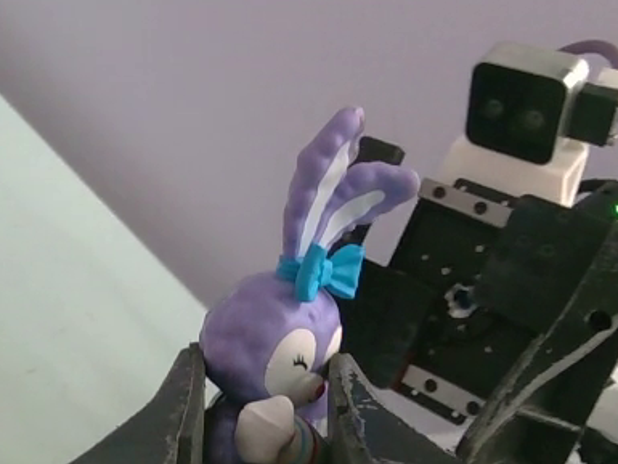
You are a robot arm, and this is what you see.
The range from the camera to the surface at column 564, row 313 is 0.22 m.
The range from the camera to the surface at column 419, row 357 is 0.27 m.
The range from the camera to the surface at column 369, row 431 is 0.09 m.
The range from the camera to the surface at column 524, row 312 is 0.24 m.
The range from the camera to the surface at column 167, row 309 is 0.68 m.
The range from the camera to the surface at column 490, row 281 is 0.25 m.
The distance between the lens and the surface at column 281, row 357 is 0.13 m.
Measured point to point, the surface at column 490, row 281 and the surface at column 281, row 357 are 0.15 m apart.
